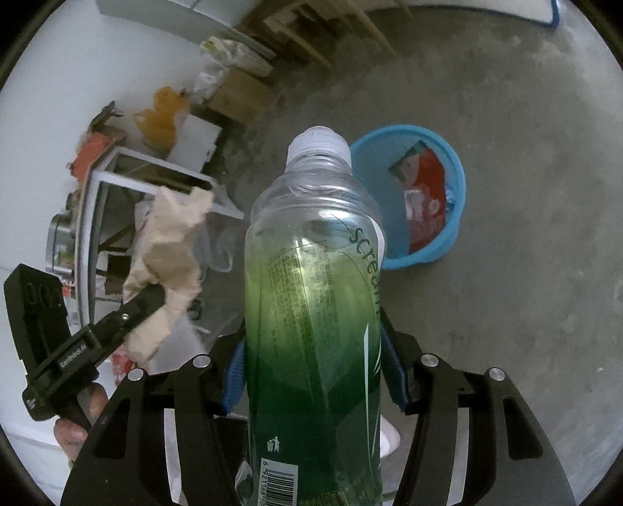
true distance the point at (166,104) to the point at (368,95): 54.4 inches
the point at (160,100) depth (from camera): 43.5 inches
the point at (166,104) camera depth: 45.4 inches
measured depth of the point at (310,291): 3.2 inches
d(the point at (324,321), the point at (310,291)): 0.4 inches
the point at (481,203) camera distance: 17.1 inches
measured depth of the point at (514,289): 14.4 inches
